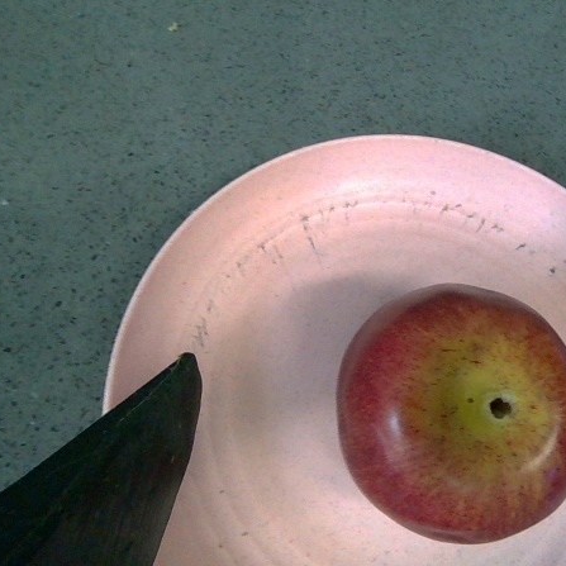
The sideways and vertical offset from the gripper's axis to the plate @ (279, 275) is 4 centimetres left and 4 centimetres down.
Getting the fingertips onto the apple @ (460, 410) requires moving 2 centimetres right, 3 centimetres down and 2 centimetres forward.
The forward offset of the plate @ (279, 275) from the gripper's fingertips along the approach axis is 11 centimetres.
